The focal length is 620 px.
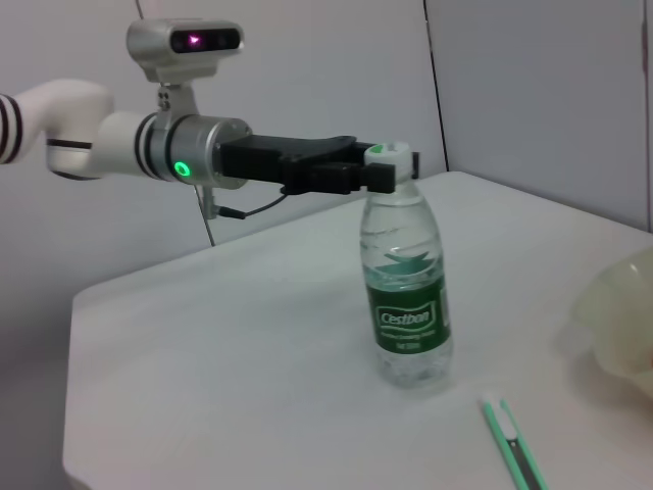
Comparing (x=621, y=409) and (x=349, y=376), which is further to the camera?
(x=349, y=376)

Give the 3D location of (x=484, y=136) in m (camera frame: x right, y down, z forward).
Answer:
(0.214, -0.156, 0.878)

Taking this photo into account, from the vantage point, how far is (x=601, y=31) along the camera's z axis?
628 millimetres

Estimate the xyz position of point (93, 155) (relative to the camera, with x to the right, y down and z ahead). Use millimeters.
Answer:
(-208, -78, 539)

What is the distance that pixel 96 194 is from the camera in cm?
80.3

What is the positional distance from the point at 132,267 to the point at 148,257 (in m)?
0.026

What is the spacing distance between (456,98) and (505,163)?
0.127 meters

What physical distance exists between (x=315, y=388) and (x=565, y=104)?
44.5 centimetres

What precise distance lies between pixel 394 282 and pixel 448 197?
1.501 feet

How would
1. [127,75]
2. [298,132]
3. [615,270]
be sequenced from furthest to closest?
[298,132]
[127,75]
[615,270]

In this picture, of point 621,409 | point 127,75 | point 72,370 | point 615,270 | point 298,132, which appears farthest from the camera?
point 298,132

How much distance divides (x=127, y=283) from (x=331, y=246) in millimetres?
270

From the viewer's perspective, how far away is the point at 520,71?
2.495 ft

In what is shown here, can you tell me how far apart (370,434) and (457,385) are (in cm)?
8.0

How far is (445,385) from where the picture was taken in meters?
0.475

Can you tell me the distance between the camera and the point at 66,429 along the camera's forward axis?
526 mm

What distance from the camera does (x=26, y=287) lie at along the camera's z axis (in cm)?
80.8

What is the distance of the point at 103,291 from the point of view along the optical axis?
0.795m

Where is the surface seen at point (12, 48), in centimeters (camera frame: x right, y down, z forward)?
(-36.7, -22.7, 71.5)

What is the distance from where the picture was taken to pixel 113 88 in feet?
2.522

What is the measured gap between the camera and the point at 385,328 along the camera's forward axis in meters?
0.453

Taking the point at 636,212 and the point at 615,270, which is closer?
the point at 615,270

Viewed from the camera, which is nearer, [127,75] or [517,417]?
[517,417]
